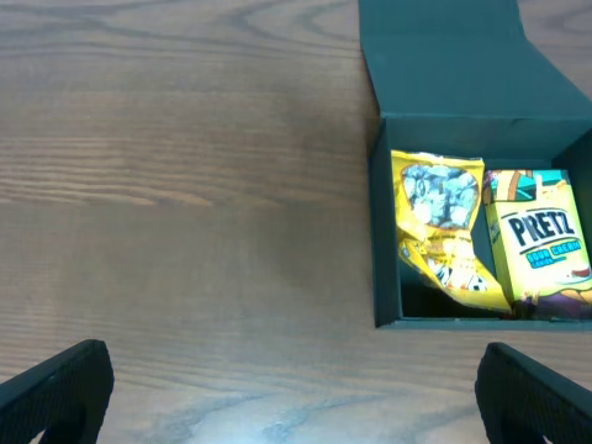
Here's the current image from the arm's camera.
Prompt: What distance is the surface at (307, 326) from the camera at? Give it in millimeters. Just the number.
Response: 380

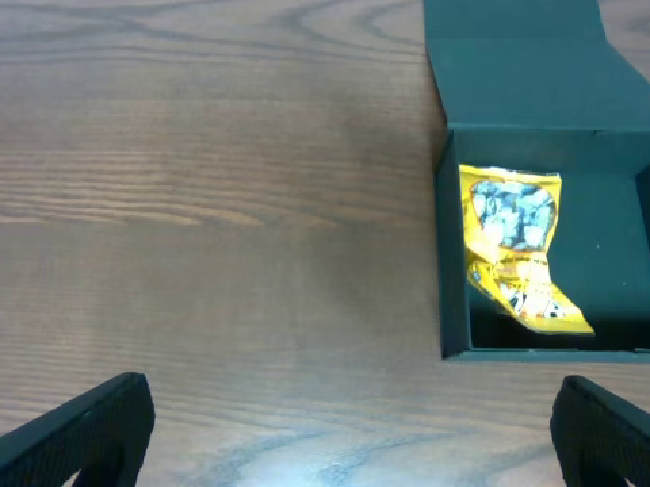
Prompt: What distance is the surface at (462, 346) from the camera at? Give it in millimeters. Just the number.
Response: 311

